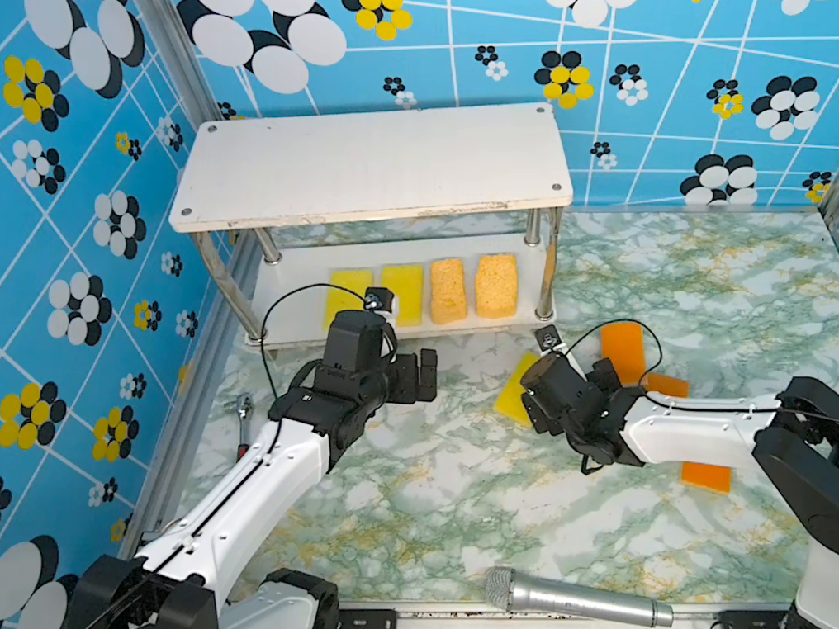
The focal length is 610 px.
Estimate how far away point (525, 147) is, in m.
0.824
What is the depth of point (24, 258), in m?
0.690
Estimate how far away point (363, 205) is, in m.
0.755
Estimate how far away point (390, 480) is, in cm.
88.9
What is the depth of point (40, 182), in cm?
72.0
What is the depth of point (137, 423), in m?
0.908
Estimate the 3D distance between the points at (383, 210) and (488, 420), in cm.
38.8
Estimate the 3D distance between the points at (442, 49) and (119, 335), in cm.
65.4
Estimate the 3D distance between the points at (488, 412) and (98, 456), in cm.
54.4
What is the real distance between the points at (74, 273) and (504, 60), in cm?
70.2
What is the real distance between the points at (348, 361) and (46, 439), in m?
0.405
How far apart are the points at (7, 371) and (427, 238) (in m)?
0.659
